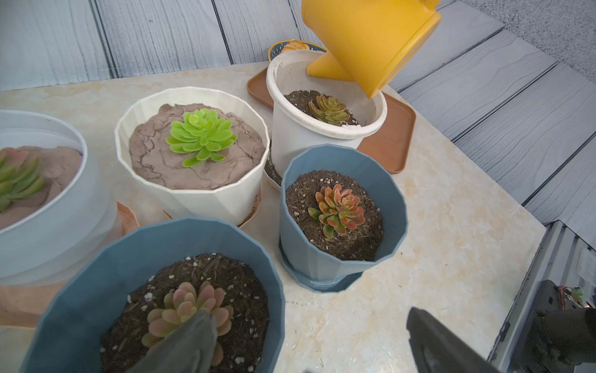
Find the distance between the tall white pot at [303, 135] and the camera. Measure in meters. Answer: The camera is 0.256 meters from the tall white pot at [303, 135].
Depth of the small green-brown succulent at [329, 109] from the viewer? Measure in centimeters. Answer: It's 30.0 centimeters away.
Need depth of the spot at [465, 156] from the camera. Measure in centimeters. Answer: The spot at [465, 156] sits about 54.9 centimeters away.
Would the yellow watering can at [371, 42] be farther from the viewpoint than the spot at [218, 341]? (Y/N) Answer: Y
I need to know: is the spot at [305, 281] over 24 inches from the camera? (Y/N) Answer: N
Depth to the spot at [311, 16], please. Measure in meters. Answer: Depth: 0.221 meters.
